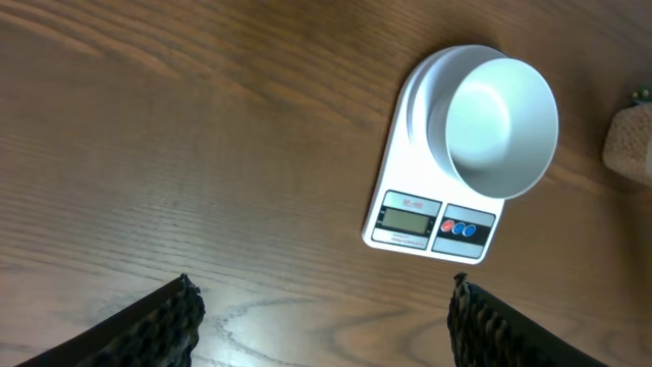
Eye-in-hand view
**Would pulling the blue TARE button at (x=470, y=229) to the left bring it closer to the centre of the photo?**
Yes.

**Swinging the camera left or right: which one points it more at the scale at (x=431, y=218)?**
Right.

